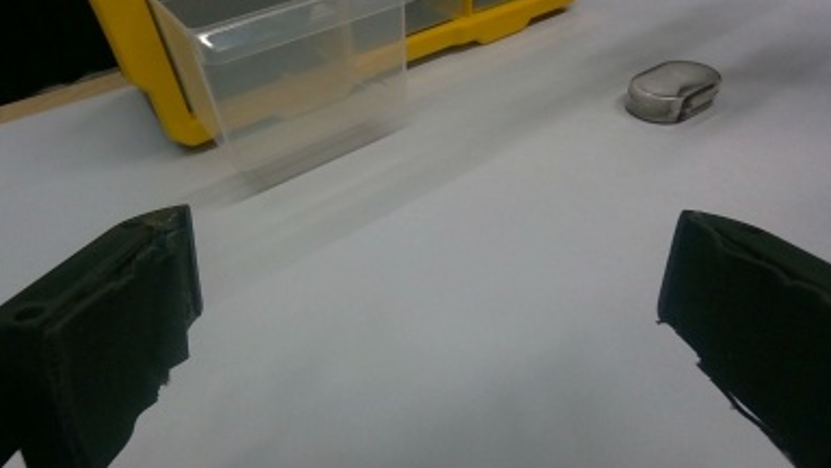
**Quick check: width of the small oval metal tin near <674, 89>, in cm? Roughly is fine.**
~6 centimeters

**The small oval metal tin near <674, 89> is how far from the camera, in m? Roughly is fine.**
~0.30 meters

